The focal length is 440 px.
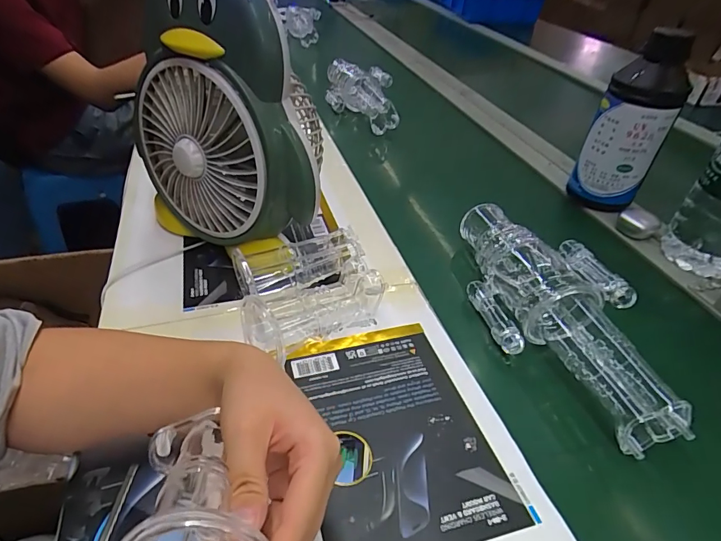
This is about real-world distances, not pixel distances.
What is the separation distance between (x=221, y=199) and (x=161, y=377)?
22.0 cm

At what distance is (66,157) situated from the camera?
1.112m

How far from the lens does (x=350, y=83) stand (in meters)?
0.871

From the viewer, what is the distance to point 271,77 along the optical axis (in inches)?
16.95

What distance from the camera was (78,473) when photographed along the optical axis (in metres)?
0.308

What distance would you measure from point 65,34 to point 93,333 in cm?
93.8

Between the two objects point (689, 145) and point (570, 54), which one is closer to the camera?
point (689, 145)

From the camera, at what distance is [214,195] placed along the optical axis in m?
0.456

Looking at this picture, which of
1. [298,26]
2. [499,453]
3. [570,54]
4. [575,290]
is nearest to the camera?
[499,453]

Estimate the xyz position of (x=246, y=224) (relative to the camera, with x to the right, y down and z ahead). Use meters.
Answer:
(-0.122, -0.049, 0.454)

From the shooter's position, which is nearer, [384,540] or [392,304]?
[384,540]

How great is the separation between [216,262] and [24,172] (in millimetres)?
1021

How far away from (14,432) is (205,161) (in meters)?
0.280

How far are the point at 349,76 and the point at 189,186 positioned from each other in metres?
0.547

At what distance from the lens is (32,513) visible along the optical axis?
414 millimetres

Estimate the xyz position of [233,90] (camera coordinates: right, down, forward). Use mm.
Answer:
(-117, -164, 389)

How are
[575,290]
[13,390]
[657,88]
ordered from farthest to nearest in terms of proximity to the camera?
[657,88], [575,290], [13,390]

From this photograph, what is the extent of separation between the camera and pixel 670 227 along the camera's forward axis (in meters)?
0.565

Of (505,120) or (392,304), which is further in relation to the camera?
(505,120)

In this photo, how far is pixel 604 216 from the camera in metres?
0.622

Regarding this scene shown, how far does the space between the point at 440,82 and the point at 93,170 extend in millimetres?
941

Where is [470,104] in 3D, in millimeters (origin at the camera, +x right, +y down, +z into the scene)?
(240, -369, 987)

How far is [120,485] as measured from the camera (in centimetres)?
30.8
